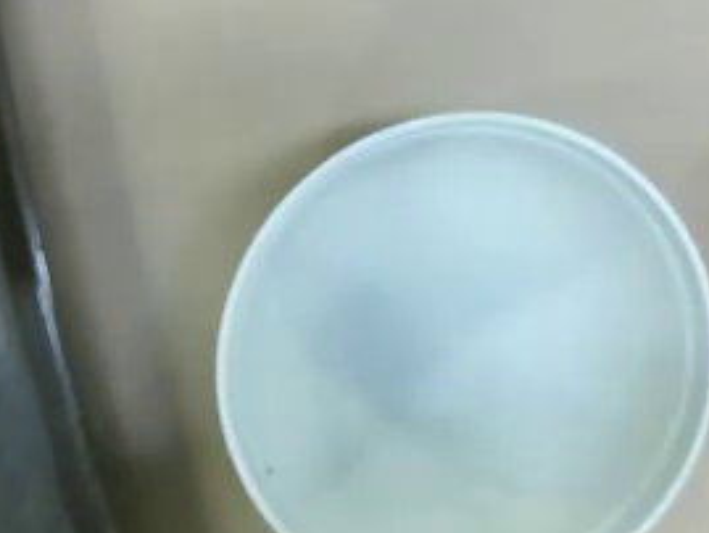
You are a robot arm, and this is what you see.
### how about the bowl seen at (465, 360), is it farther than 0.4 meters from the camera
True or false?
false

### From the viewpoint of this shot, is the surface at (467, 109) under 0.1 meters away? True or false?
false

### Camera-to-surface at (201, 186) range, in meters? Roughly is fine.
about 0.24 meters

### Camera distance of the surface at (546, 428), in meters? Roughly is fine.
about 0.26 meters

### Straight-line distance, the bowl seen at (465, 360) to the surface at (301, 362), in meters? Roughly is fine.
about 0.04 meters

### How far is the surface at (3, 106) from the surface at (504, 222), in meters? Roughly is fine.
about 0.13 meters

